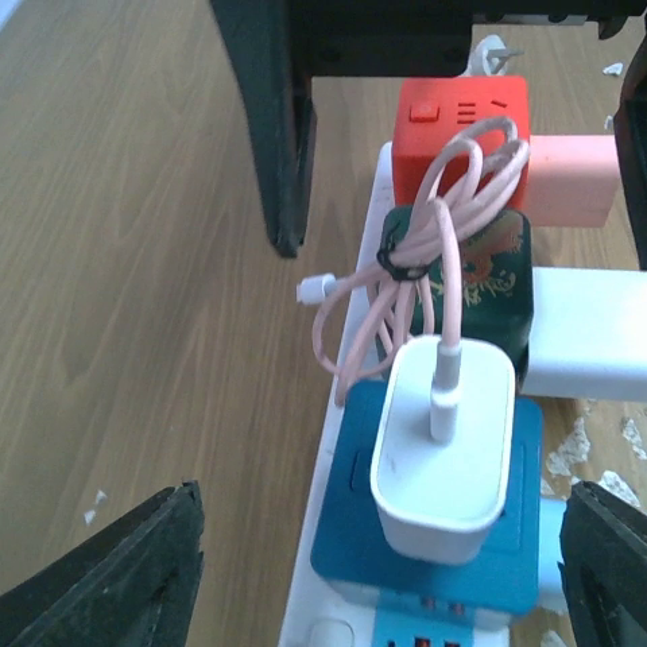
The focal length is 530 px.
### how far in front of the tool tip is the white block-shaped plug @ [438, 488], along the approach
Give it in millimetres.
roughly 9 mm

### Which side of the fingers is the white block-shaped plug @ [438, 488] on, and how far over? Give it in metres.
right 0.01 m

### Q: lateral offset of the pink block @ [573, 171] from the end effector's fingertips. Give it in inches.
right 3 in

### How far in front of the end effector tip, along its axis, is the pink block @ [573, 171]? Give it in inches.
roughly 7 in

